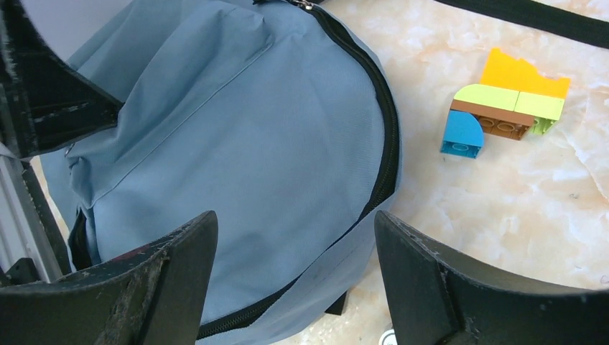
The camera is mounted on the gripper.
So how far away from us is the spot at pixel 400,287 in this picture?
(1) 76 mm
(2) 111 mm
2
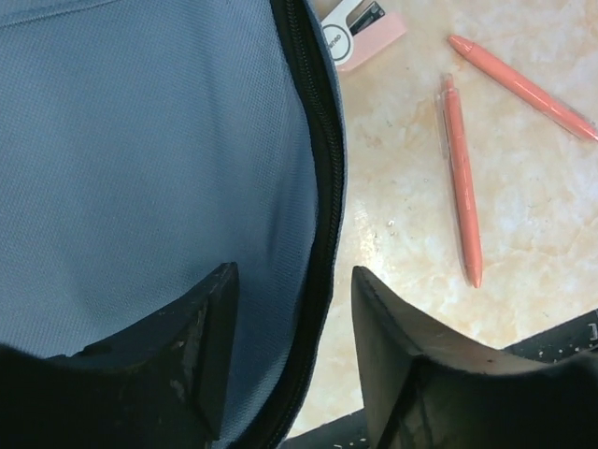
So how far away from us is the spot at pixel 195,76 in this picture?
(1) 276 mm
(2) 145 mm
2
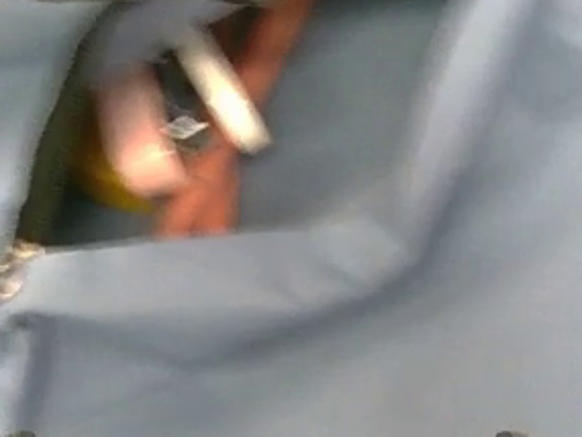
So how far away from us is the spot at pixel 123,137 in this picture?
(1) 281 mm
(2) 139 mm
1
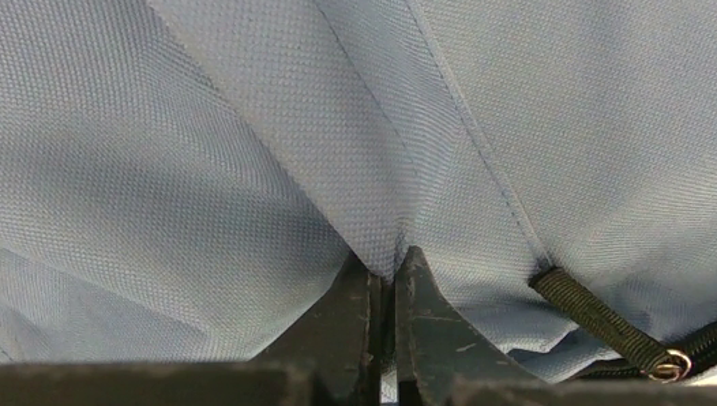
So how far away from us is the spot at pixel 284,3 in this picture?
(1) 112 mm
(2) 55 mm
1
